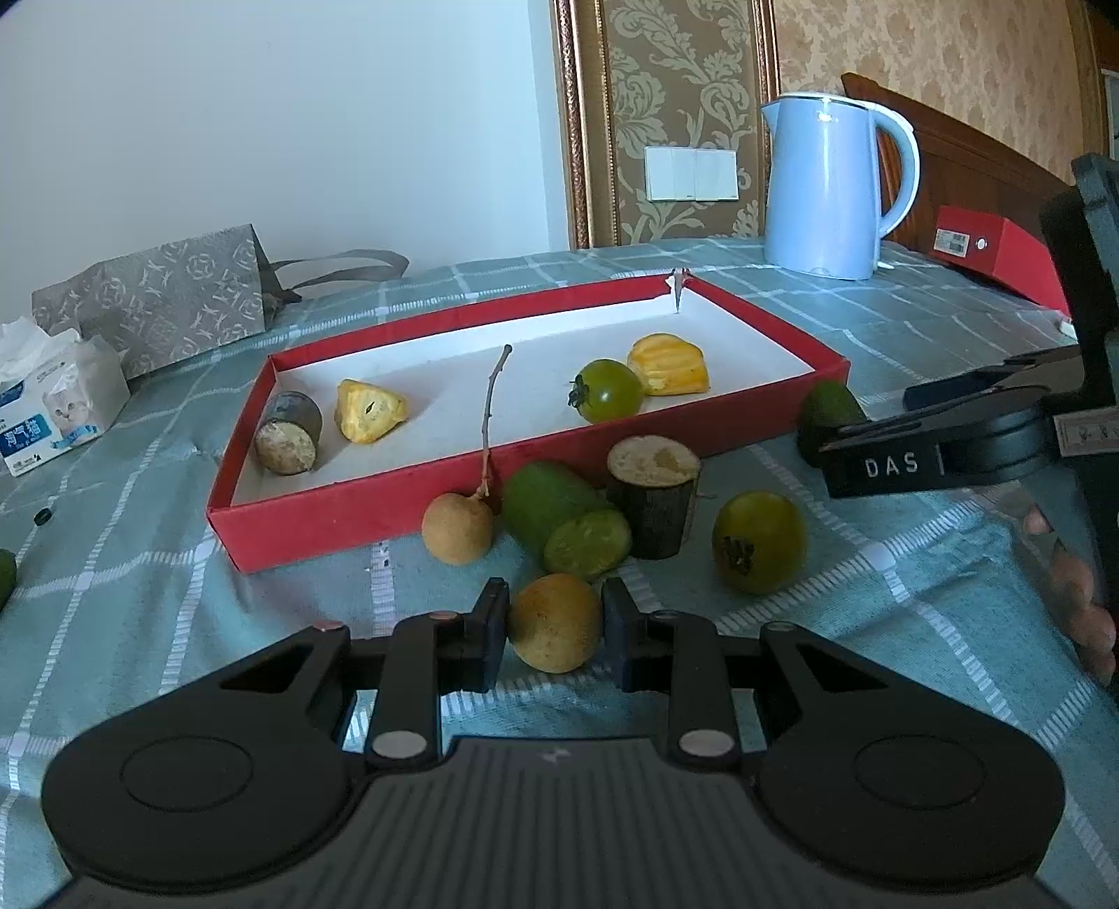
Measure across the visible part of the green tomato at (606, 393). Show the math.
Real span: about 3.4 cm
Opposite edges: (583, 417), (630, 370)
Apparent span = sqrt((630 - 583)^2 + (417 - 370)^2) = 66 px
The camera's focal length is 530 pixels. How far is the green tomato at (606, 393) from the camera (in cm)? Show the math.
Depth = focal length * real span / apparent span = 530 * 3.4 / 66 = 27.3 cm
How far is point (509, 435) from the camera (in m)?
0.268
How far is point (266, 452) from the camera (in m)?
0.238
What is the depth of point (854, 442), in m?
0.165
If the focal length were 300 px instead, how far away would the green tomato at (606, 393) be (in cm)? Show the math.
Depth = focal length * real span / apparent span = 300 * 3.4 / 66 = 15.5 cm
